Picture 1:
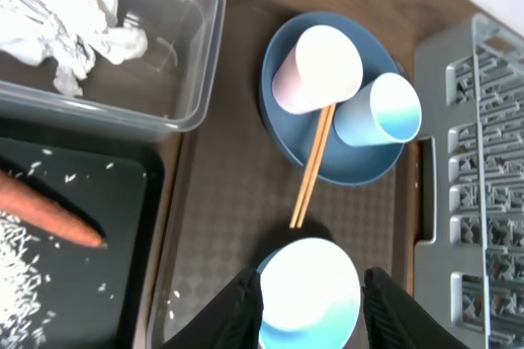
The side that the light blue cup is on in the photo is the right.
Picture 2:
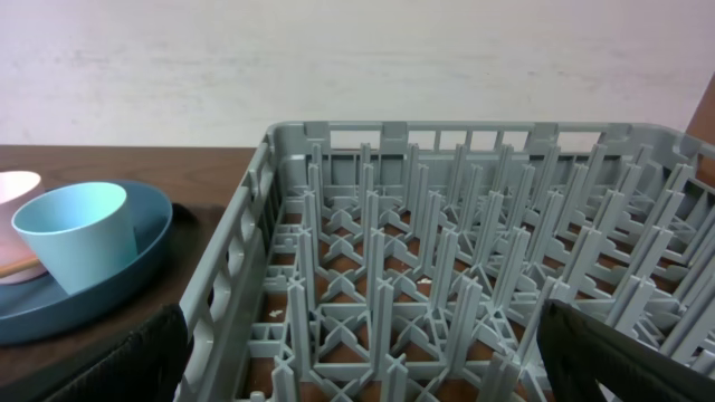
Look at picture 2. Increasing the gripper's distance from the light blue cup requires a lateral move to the right.
